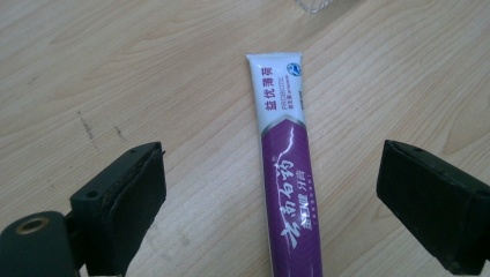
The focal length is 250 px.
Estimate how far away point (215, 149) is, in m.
0.194
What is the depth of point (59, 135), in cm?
20.5
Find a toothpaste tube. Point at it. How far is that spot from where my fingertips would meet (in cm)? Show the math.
Where the fingertips would meet: pixel (266, 155), depth ≈ 11.4 cm
Toothpaste tube: pixel (274, 66), depth ≈ 19.8 cm
Forward = object depth - fingertip depth = 19.8 - 11.4 = 8.4 cm
Right of the fingertips ≈ 1.3 cm
Down from the fingertips ≈ -6.5 cm
Straight-line distance = √(forward² + right² + down²) = √(8.4² + 1.3² + (-6.5)²) = 10.7 cm
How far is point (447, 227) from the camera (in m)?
0.069
